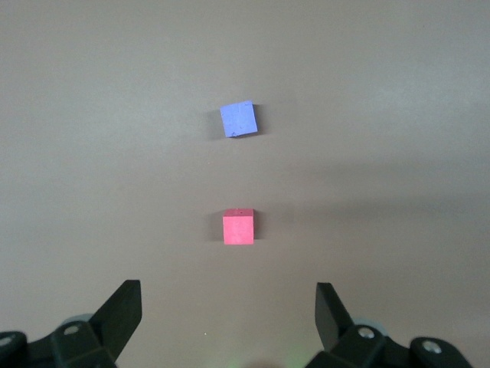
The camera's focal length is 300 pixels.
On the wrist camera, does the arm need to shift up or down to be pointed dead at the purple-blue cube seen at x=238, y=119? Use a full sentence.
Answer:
As shown by the wrist cam, the gripper reaches the purple-blue cube seen at x=238, y=119 in aim by moving up.
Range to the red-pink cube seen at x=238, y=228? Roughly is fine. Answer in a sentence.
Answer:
The distance between the camera and the red-pink cube seen at x=238, y=228 comes out to 60cm.
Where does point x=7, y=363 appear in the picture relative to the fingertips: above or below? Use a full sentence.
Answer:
In the picture, point x=7, y=363 is below the fingertips.
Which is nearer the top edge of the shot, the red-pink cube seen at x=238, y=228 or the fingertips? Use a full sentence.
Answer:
The red-pink cube seen at x=238, y=228 is nearer the top of the shot than the fingertips.
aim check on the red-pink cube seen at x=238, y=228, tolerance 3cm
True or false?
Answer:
False.
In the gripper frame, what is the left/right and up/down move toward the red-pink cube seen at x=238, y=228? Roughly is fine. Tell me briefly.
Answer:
Move the gripper 1cm to the left and 6cm down.
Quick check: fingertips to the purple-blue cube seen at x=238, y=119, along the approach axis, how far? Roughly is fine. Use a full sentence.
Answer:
In the pointing direction, the distance still to close between the jaws and the purple-blue cube seen at x=238, y=119 is 41cm.
